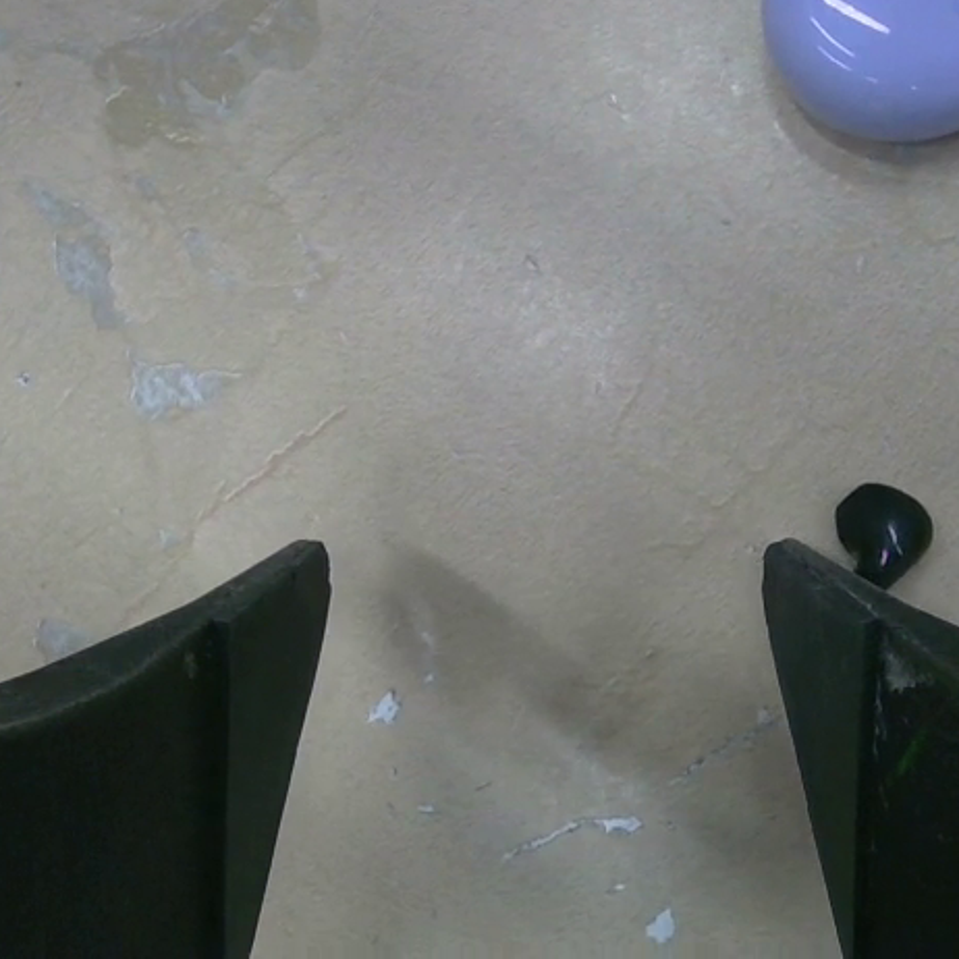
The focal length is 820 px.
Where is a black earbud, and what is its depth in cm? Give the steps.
Pixel: (885, 530)
Edges: (846, 496), (914, 563)
Apparent span = √((914 − 846)² + (563 − 496)²) = 95 px
Physical span ≈ 1.6 cm
Depth = focal length × physical span / apparent span = 820 × 1.6 / 95 = 13.8 cm
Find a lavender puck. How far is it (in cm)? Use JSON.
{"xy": [922, 34], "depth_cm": 12.6}
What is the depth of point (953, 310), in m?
0.14
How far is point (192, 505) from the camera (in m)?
0.18
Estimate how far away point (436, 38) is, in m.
0.17
